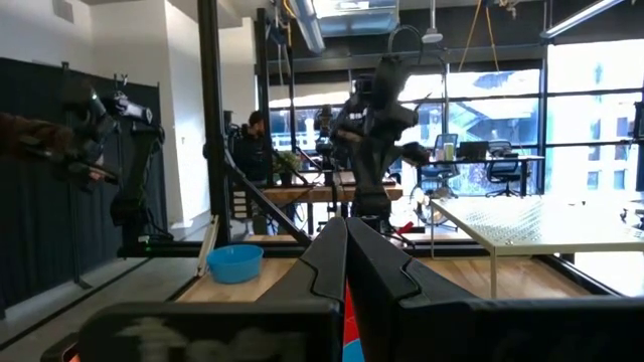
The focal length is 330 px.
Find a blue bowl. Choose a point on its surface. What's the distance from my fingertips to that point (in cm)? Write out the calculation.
Where the fingertips would meet: pixel (352, 235), depth ≈ 10.9 cm
Blue bowl: pixel (235, 267), depth ≈ 64.4 cm
Forward = object depth - fingertip depth = 64.4 - 10.9 = 53.5 cm
Right of the fingertips ≈ -17.7 cm
Down from the fingertips ≈ 15.6 cm
Straight-line distance = √(forward² + right² + down²) = √(53.5² + (-17.7)² + 15.6²) = 58.5 cm
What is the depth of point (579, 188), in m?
4.223
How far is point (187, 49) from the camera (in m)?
3.834
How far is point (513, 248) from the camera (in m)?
0.410
